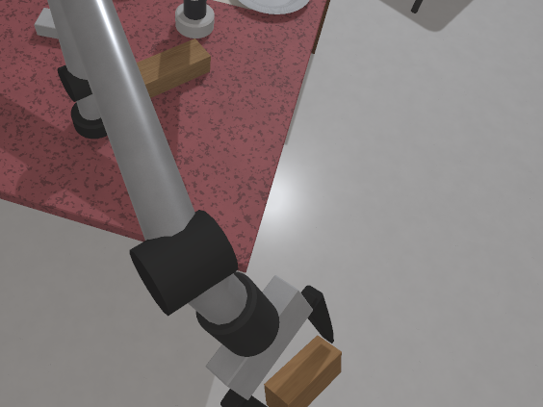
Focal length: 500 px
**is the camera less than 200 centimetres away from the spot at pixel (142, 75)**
Yes

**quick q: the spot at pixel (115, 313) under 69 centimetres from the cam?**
No

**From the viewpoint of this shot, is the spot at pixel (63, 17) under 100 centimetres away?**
Yes

